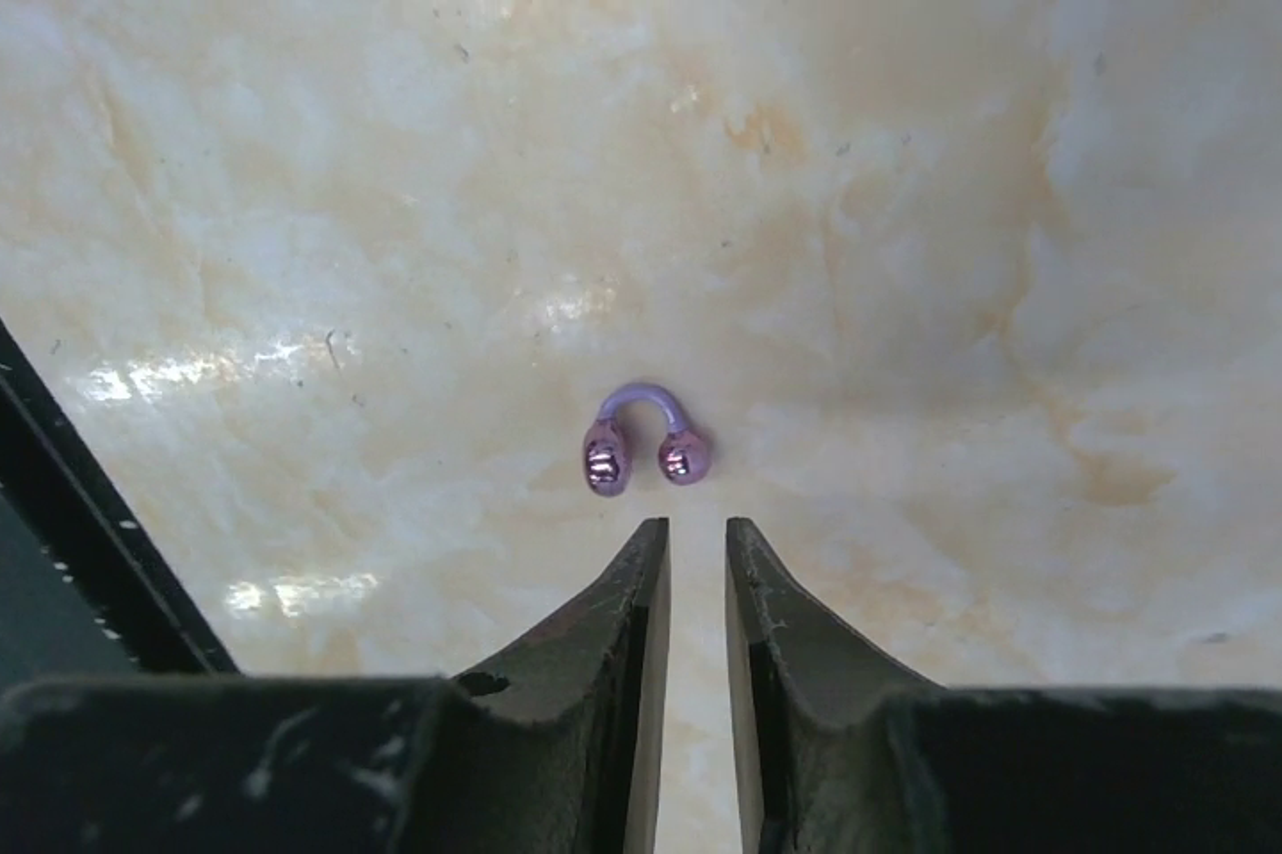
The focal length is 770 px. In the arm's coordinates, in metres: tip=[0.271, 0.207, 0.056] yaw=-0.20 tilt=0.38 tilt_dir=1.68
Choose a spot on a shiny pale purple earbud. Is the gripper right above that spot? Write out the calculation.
Shiny pale purple earbud: at (604, 445)
Going straight down, the gripper lands at: (722, 428)
Offset right in the image ≈ -0.026 m
Offset up in the image ≈ -0.001 m
Image right, in the arm's axes = (cos(yaw), sin(yaw)) = (cos(-0.20), sin(-0.20)) = (0.980, -0.199)
Image up, in the arm's axes = (-sin(yaw), cos(yaw)) = (0.199, 0.980)
Move = offset right * image right + offset up * image up = -0.026 * (0.980, -0.199) + (-0.001) * (0.199, 0.980) = (-0.026, 0.004) m
Target = tip + move = (0.271, 0.207) + (-0.026, 0.004) = (0.245, 0.211) m
Length of the move = sqrt((-0.026)^2 + 0.004^2) = 0.026 m
Lined up (within 0.02 m)? 0.026 >= 0.02, so no
